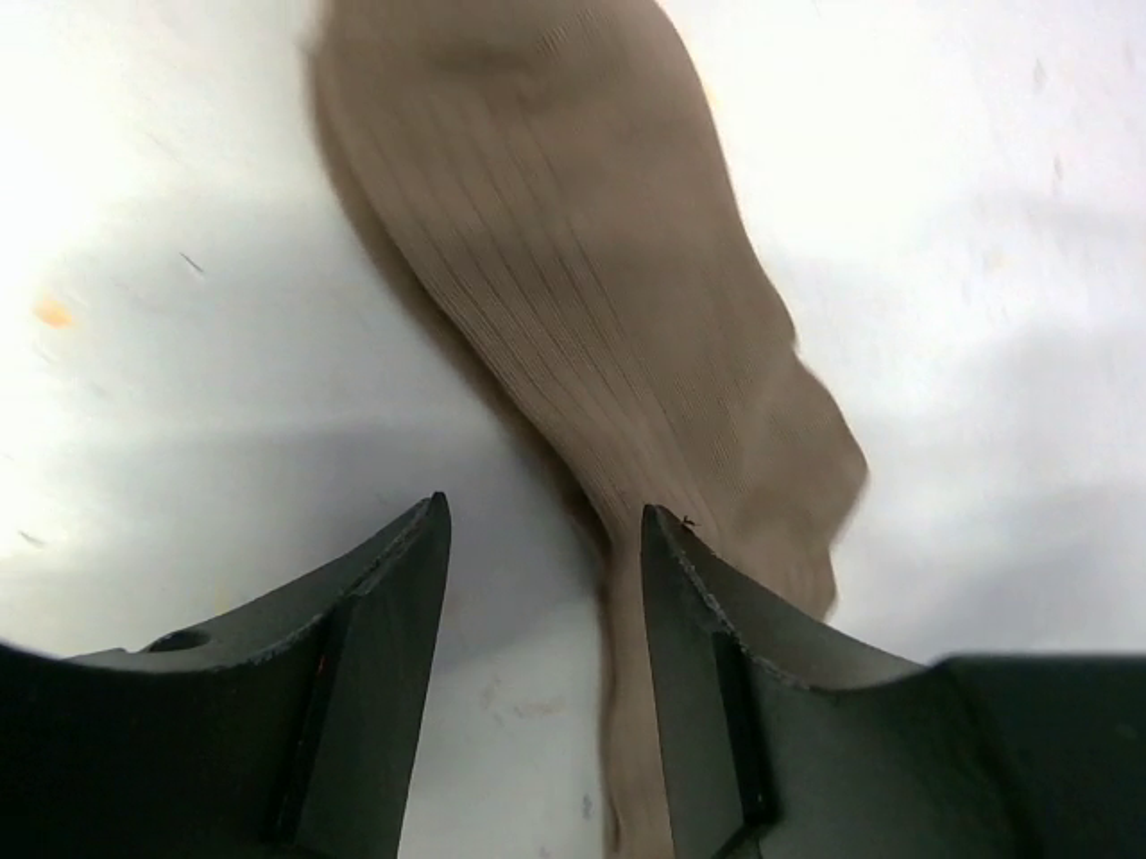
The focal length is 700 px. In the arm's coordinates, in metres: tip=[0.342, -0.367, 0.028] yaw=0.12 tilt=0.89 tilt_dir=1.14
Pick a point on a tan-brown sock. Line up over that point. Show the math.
Tan-brown sock: pixel (530, 144)
Where the gripper would land: (509, 501)
Error right in the image: about 0.002 m
Error up in the image: about 0.077 m
Image right, in the arm's axes = (cos(yaw), sin(yaw)) = (cos(0.12), sin(0.12)) = (0.993, 0.120)
Image up, in the arm's axes = (-sin(yaw), cos(yaw)) = (-0.120, 0.993)
Move = error right * image right + error up * image up = 0.002 * (0.993, 0.120) + 0.077 * (-0.120, 0.993) = (-0.007, 0.077) m
Goal = tip + move = (0.342, -0.367) + (-0.007, 0.077) = (0.335, -0.290) m
Length of the move = sqrt((-0.007)^2 + 0.077^2) = 0.077 m
Lined up to begin with (within 0.02 m)? 0.077 >= 0.02, so no
